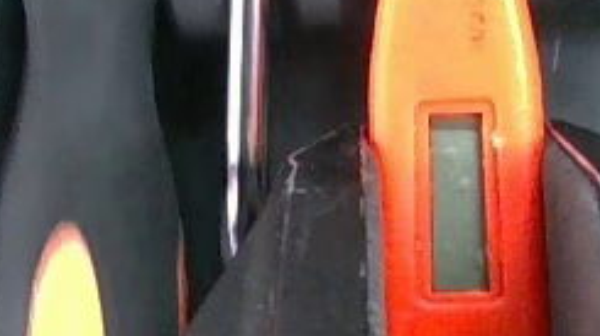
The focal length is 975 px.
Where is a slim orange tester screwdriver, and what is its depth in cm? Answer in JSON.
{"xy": [454, 129], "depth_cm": 9.1}
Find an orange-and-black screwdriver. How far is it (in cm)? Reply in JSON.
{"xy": [69, 322], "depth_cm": 10.7}
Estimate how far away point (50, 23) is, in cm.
11.8
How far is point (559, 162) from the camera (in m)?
0.087
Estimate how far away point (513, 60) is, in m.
0.091
